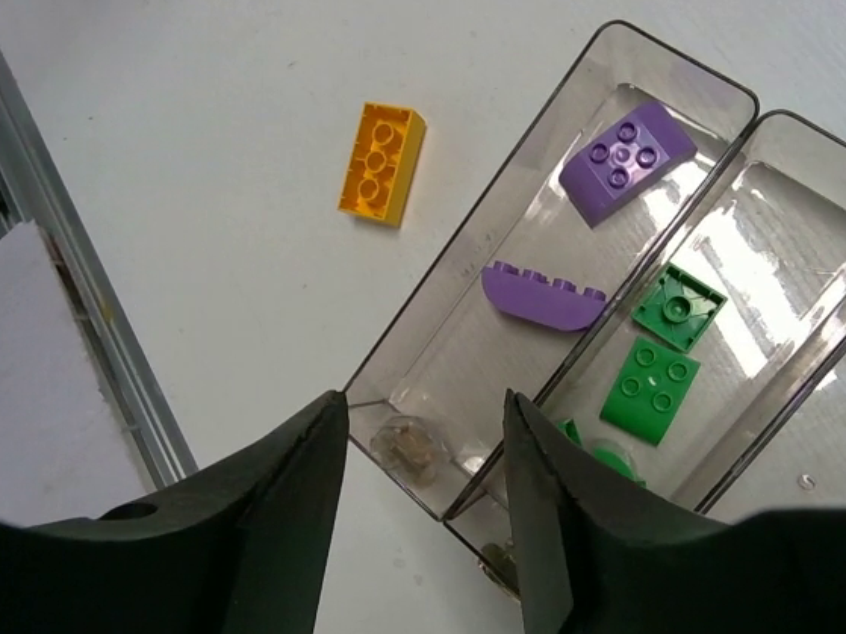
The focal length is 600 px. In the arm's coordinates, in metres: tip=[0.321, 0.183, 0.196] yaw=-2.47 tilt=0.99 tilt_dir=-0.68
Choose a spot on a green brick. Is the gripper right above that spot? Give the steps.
Green brick: at (650, 391)
Spot straight below the gripper: (543, 392)
Gap right in the picture ≈ 0.055 m
Gap up in the picture ≈ 0.001 m
Picture right, in the arm's axes = (cos(yaw), sin(yaw)) = (cos(-2.47), sin(-2.47)) = (-0.783, -0.622)
Picture up, in the arm's axes = (-sin(yaw), cos(yaw)) = (0.622, -0.783)
Move = gap right · picture right + gap up · picture up = 0.055 · (-0.783, -0.622) + 0.001 · (0.622, -0.783) = (-0.042, -0.035) m
Goal = tip + move = (0.321, 0.183) + (-0.042, -0.035) = (0.279, 0.148) m
Distance to move = √((-0.042)² + (-0.035)²) = 0.055 m
Lined up (within 0.02 m)? 0.055 ≥ 0.02, so no
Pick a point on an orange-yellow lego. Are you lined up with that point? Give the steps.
Orange-yellow lego: at (391, 130)
Spot straight below the gripper: (543, 392)
Gap right in the picture ≈ -0.083 m
Gap up in the picture ≈ 0.148 m
Picture right, in the arm's axes = (cos(yaw), sin(yaw)) = (cos(-2.47), sin(-2.47)) = (-0.783, -0.622)
Picture up, in the arm's axes = (-sin(yaw), cos(yaw)) = (0.622, -0.783)
Move = gap right · picture right + gap up · picture up = -0.083 · (-0.783, -0.622) + 0.148 · (0.622, -0.783) = (0.157, -0.064) m
Goal = tip + move = (0.321, 0.183) + (0.157, -0.064) = (0.478, 0.119) m
Distance to move = √(0.157² + (-0.064)²) = 0.170 m
Lined up (within 0.02 m)? 0.170 ≥ 0.02, so no
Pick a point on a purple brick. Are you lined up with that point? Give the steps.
Purple brick: at (646, 142)
Spot straight below the gripper: (543, 392)
Gap right in the picture ≈ 0.055 m
Gap up in the picture ≈ 0.121 m
Picture right, in the arm's axes = (cos(yaw), sin(yaw)) = (cos(-2.47), sin(-2.47)) = (-0.783, -0.622)
Picture up, in the arm's axes = (-sin(yaw), cos(yaw)) = (0.622, -0.783)
Move = gap right · picture right + gap up · picture up = 0.055 · (-0.783, -0.622) + 0.121 · (0.622, -0.783) = (0.032, -0.129) m
Goal = tip + move = (0.321, 0.183) + (0.032, -0.129) = (0.353, 0.054) m
Distance to move = √(0.032² + (-0.129)²) = 0.133 m
Lined up (within 0.02 m)? 0.133 ≥ 0.02, so no
